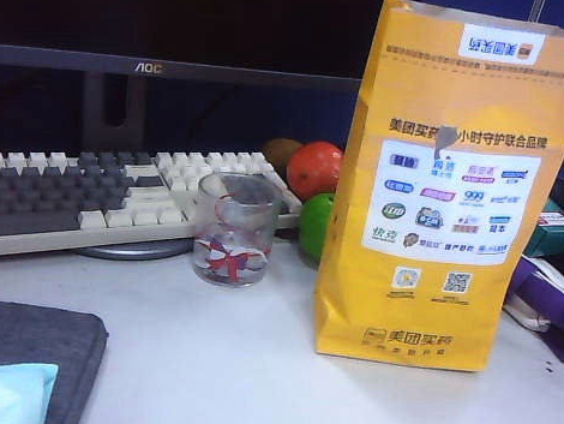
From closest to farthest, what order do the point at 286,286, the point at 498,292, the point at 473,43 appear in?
the point at 473,43 < the point at 498,292 < the point at 286,286

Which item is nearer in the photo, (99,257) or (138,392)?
(138,392)

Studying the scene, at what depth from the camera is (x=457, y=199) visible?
376 millimetres

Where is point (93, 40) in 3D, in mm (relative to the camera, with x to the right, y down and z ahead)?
(-159, -145, 483)

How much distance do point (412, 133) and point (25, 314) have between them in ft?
0.985

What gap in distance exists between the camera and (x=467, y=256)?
0.397 metres

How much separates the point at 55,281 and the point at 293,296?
0.210m

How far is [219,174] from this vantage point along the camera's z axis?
1.818ft

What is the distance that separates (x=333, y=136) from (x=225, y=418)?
20.15 inches

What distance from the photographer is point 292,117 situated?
75.9 centimetres

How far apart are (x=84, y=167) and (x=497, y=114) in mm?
417

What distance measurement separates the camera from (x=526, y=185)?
38.0 centimetres

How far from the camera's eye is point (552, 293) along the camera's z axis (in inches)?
20.33

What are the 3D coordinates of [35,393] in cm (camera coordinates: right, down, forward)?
(-12.8, 9.5, 29.2)

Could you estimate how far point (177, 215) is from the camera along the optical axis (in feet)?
1.824

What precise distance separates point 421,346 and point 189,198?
0.286 metres

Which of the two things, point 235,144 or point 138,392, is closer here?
point 138,392

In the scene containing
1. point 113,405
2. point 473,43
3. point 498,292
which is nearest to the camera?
point 473,43

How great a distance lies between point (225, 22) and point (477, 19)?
0.272m

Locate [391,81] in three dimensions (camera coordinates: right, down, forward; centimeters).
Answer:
(7.0, -8.4, 34.8)

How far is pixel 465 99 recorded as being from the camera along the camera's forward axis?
0.344 m

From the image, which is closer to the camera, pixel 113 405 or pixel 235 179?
pixel 113 405

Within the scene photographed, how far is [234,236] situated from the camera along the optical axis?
1.664ft
